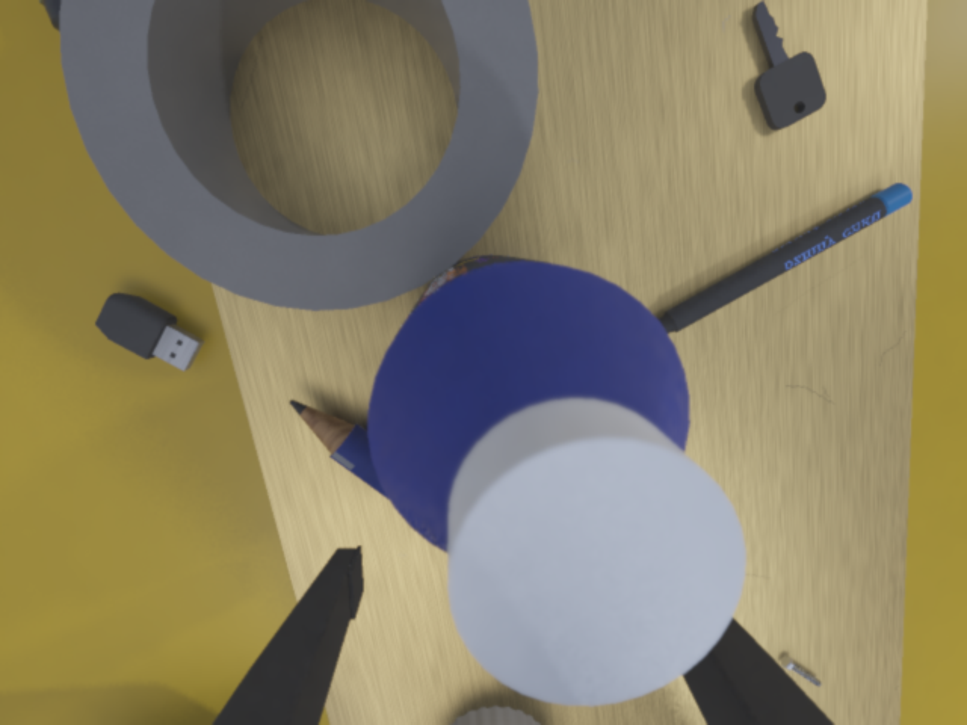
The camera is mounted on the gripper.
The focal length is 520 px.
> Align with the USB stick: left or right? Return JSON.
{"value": "left"}
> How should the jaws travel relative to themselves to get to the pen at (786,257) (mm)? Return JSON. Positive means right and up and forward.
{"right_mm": 104, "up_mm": 100, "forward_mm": 31}
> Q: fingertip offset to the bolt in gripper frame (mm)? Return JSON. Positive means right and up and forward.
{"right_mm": 138, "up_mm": -82, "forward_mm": 38}
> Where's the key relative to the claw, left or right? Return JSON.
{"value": "right"}
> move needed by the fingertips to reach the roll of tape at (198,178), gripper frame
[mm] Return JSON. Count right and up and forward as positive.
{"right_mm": -79, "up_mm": 120, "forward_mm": -11}
